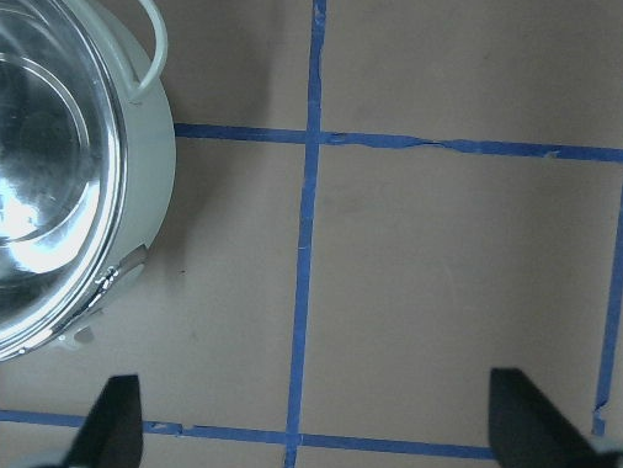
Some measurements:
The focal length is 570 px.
- Please estimate the fingertips' distance from the pot seen at [24, 141]. In mm, please.
- It's 312 mm.
